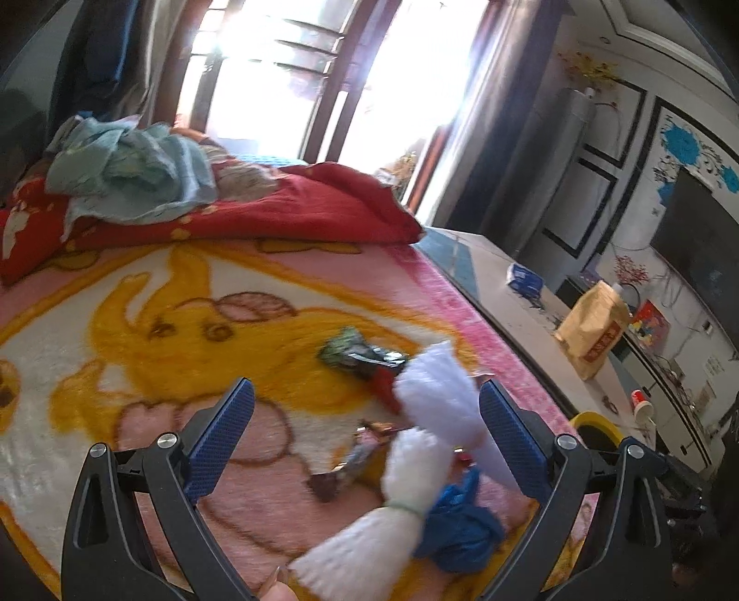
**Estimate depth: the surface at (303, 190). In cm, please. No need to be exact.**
44 cm.

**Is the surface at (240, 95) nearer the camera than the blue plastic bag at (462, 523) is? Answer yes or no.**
No.

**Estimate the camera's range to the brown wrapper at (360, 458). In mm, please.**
174 mm.

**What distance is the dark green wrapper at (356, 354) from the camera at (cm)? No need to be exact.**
25 cm.

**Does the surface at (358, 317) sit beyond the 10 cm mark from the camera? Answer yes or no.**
Yes.

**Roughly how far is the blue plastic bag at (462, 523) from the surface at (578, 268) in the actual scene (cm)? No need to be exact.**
245 cm.

